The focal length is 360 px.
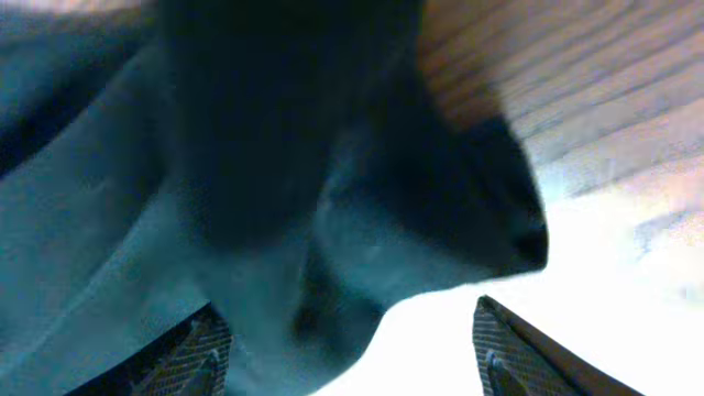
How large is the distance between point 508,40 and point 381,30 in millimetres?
31

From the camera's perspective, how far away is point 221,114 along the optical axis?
3.86 inches

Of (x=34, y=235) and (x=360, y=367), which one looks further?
(x=360, y=367)

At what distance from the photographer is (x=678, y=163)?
9.3 centimetres

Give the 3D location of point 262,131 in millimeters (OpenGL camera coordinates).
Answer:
(-24, 18, -99)

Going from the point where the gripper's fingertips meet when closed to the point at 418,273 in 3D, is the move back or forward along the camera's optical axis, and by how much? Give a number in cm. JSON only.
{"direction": "forward", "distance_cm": 2.6}

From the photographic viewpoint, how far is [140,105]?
0.328ft

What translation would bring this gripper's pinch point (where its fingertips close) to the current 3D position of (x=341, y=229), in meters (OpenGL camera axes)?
(-0.002, 0.025, -0.016)

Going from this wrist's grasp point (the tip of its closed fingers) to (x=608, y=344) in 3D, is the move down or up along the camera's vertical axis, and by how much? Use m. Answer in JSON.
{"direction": "down", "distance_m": 0.019}

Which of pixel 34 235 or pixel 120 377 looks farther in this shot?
pixel 34 235

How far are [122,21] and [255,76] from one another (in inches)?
1.57

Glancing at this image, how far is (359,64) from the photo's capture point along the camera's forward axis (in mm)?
91

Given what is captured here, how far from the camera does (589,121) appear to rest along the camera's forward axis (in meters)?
0.091

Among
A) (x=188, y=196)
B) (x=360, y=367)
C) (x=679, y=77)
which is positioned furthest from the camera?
(x=360, y=367)

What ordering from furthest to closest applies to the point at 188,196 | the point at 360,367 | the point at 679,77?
the point at 360,367, the point at 188,196, the point at 679,77

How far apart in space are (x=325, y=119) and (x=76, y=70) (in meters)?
0.075

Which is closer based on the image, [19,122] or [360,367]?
[19,122]

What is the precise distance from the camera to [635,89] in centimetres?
8.6

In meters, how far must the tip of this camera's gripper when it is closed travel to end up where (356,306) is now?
0.033

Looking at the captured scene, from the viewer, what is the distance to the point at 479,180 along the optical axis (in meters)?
0.103

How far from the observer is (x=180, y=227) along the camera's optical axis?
11.2 centimetres

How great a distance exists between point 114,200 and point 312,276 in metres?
0.068

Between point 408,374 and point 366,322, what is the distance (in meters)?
0.042

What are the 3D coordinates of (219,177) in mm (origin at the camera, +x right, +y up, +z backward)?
(-38, 5, -104)

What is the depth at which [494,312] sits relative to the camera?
83 mm

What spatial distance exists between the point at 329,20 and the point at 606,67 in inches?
2.65

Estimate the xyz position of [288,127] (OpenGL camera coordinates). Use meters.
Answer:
(-0.017, 0.019, -0.099)
